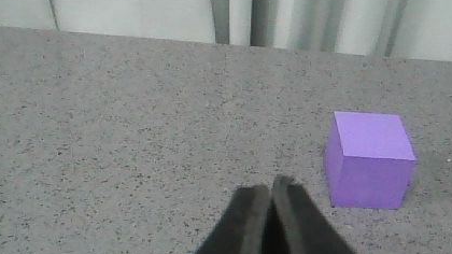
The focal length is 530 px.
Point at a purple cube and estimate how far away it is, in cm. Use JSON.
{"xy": [369, 153], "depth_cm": 43.6}
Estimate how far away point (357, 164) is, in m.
0.436
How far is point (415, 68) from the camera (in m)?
0.674
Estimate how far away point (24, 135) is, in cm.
50.3
